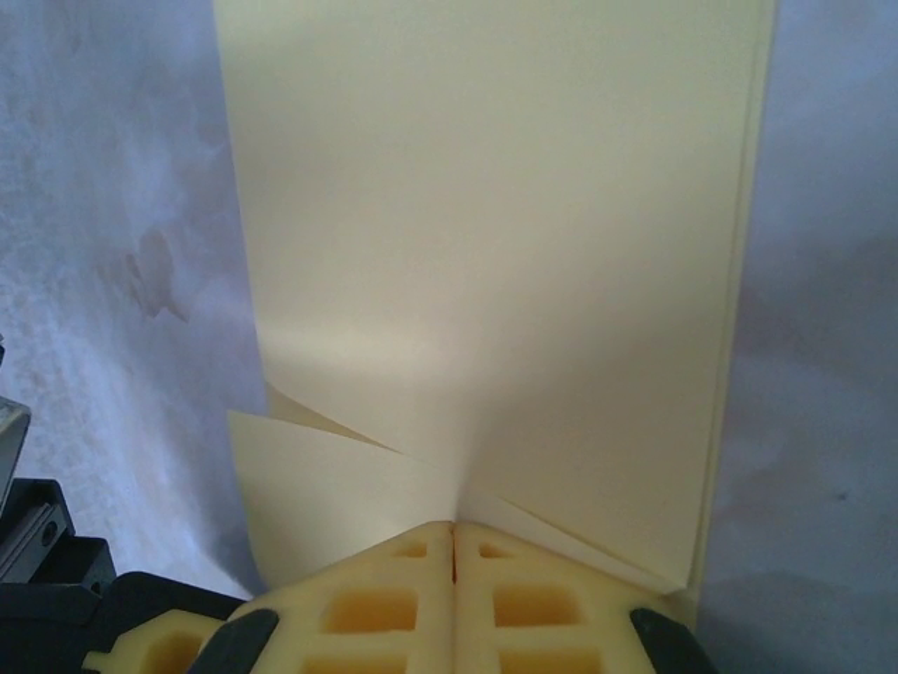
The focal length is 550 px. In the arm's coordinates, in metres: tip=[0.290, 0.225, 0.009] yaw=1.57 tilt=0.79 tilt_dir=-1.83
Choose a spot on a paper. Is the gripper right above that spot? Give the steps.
Paper: at (494, 193)
Going straight down, the gripper lands at: (460, 546)
Offset right in the image: about 0.006 m
Offset up in the image: about 0.058 m
Image right, in the arm's axes = (cos(yaw), sin(yaw)) = (cos(1.57), sin(1.57)) = (0.001, 1.000)
Image up, in the arm's axes = (-sin(yaw), cos(yaw)) = (-1.000, 0.001)
Move = offset right * image right + offset up * image up = 0.006 * (0.001, 1.000) + 0.058 * (-1.000, 0.001) = (-0.058, 0.006) m
Goal = tip + move = (0.290, 0.225) + (-0.058, 0.006) = (0.232, 0.231) m
Distance to move = sqrt((-0.058)^2 + 0.006^2) = 0.058 m
Lined up (within 0.02 m)? 0.058 >= 0.02, so no
